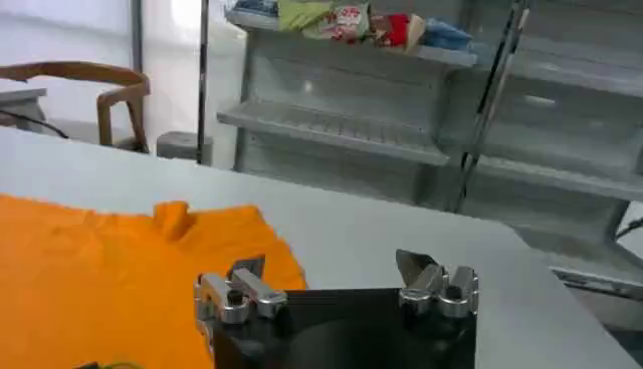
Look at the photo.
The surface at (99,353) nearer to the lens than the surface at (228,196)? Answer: yep
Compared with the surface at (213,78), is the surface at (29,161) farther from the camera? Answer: nope
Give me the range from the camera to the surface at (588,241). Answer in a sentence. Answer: The z-distance from the camera to the surface at (588,241) is 1.39 m.
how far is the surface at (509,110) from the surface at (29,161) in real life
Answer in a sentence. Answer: The real-world distance between the surface at (29,161) and the surface at (509,110) is approximately 1.39 m.
